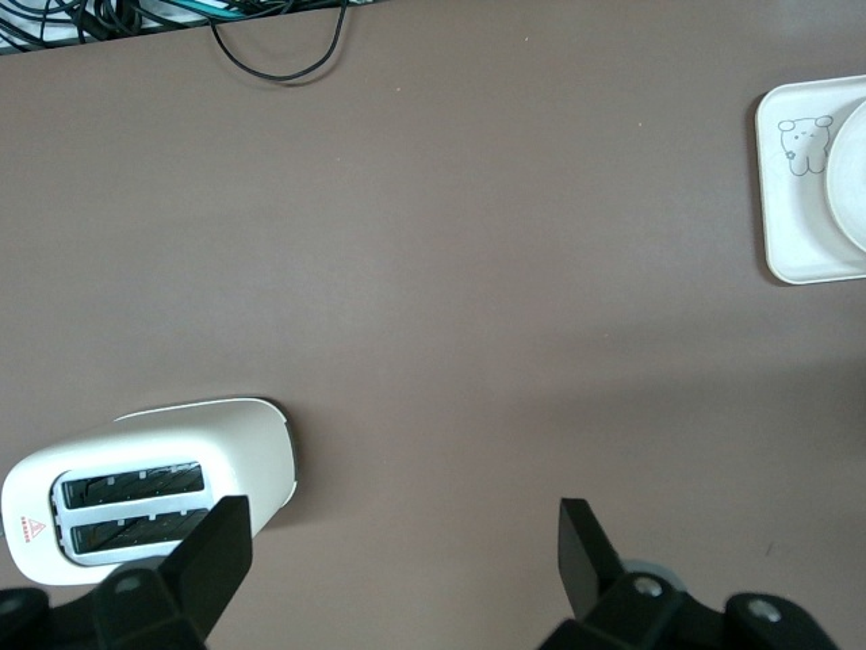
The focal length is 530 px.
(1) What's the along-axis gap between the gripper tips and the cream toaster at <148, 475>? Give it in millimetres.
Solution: In the pointing direction, the distance still to close between the jaws and the cream toaster at <148, 475> is 329 millimetres.
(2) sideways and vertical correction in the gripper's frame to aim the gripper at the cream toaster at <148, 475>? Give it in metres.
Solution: The in-plane displacement from the gripper axis to the cream toaster at <148, 475> amounts to 0.269 metres left and 0.107 metres down.
